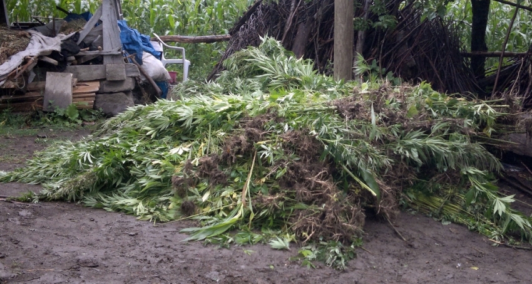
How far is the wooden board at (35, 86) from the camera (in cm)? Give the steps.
Edges: (27, 87), (45, 86)
Physical size ≈ 29.6 cm
Size in pixels = √((45 - 27)² + (87 - 86)²) = 18 px
Focal length ≈ 510 px
Depth = focal length × physical size / size in pixels = 510 × 29.6 / 18 = 838.7 cm
